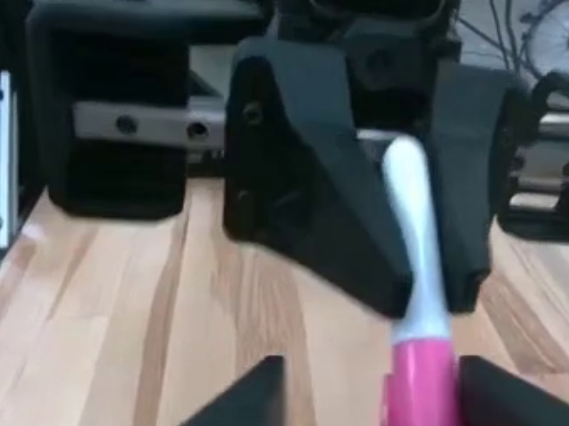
I need the distance between the fingertips and the pink-capped marker at pixel (421, 410).
=> 0.6 inches
